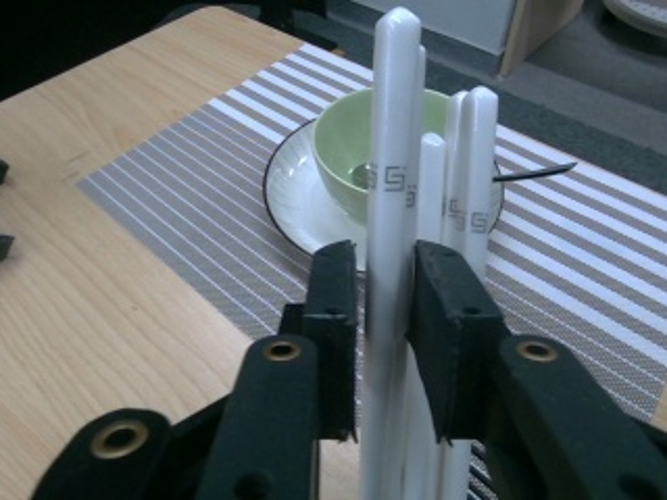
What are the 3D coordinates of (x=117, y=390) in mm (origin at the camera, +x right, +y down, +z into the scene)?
(-134, 88, 285)

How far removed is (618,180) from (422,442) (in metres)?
0.363

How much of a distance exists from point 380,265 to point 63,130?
472 millimetres

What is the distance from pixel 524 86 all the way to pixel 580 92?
0.174 metres

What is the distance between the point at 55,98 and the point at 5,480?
1.270 ft

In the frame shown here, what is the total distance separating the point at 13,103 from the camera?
48.6 cm

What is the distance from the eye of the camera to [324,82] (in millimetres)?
482

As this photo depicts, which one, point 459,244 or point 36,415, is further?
point 36,415

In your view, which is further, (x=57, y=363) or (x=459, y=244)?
(x=57, y=363)

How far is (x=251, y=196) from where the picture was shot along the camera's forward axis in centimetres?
38.2

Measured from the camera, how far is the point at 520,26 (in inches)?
54.06

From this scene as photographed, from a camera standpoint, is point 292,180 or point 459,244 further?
point 292,180

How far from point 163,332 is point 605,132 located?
1405 millimetres

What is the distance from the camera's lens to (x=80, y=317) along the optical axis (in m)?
0.318

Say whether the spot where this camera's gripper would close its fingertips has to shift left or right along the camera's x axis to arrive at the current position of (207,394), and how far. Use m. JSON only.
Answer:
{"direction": "left", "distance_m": 0.089}

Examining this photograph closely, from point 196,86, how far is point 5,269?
0.258 m

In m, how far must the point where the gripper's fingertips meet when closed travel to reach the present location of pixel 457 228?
0.024

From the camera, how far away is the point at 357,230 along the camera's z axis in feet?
1.128

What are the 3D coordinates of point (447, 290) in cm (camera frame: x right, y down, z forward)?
(2.0, 0.7, 7.7)

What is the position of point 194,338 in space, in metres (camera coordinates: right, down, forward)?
(-0.092, 0.059, 0.304)

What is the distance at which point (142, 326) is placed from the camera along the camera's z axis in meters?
0.312

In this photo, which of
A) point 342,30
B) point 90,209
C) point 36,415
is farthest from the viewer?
point 342,30

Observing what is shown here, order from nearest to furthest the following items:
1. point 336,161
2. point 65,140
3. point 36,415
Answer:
point 36,415
point 336,161
point 65,140

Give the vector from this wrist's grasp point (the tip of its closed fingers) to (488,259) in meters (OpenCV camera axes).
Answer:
(0.103, 0.001, 0.220)

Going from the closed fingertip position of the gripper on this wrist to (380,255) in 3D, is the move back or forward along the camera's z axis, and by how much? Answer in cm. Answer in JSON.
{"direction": "back", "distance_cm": 2.4}

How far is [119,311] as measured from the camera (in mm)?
320

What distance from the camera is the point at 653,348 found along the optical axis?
0.282 metres
